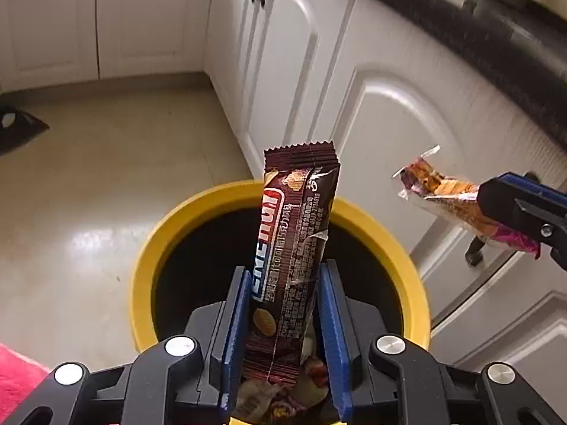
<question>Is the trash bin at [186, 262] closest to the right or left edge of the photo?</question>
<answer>left</answer>
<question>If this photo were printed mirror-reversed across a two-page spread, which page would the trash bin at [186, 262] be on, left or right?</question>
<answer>right</answer>
